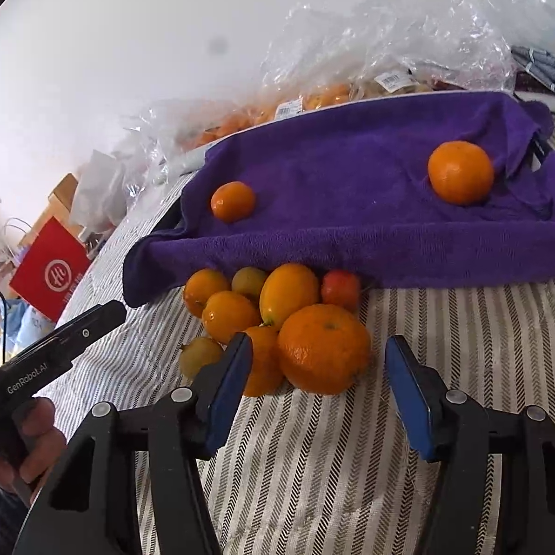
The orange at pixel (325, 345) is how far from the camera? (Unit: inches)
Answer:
Around 4.4 in
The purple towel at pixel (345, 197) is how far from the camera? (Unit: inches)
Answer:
Around 8.5 in
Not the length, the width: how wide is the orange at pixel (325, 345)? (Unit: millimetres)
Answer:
Around 39 mm
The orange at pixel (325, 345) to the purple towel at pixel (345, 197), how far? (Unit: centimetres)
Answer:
Around 13.7 cm
